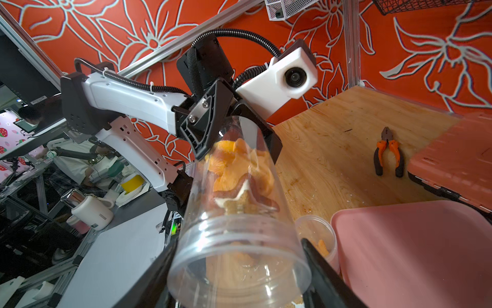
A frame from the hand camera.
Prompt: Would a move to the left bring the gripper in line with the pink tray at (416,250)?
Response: no

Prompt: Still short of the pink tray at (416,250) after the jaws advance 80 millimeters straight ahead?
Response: yes

